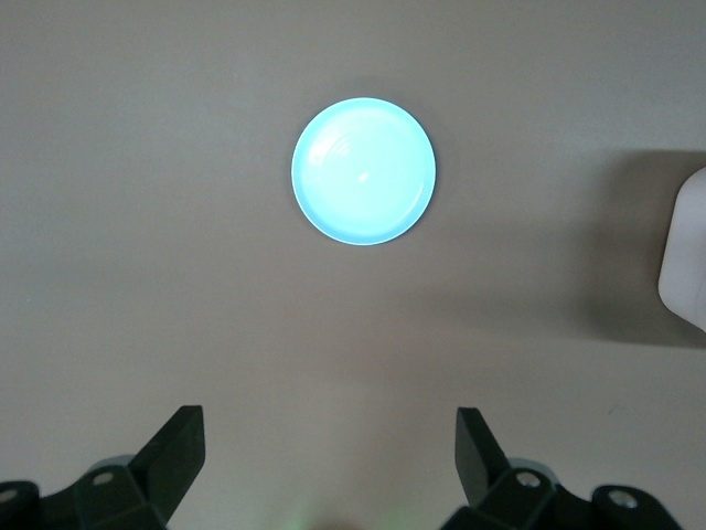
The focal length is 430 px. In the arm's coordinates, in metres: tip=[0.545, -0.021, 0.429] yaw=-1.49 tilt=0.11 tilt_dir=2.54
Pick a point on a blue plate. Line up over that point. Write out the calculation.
Blue plate: at (364, 168)
Spot straight below the gripper: (371, 259)
Error right in the image ~ -0.007 m
Error up in the image ~ 0.121 m
Image right, in the arm's axes = (cos(yaw), sin(yaw)) = (cos(-1.49), sin(-1.49)) = (0.081, -0.997)
Image up, in the arm's axes = (-sin(yaw), cos(yaw)) = (0.997, 0.081)
Move = error right * image right + error up * image up = -0.007 * (0.081, -0.997) + 0.121 * (0.997, 0.081) = (0.120, 0.017) m
New position = tip + move = (0.545, -0.021) + (0.120, 0.017) = (0.665, -0.004) m
Distance to move = sqrt(0.120**2 + 0.017**2) = 0.121 m
Already lined up (within 0.02 m)? 0.121 >= 0.02, so no
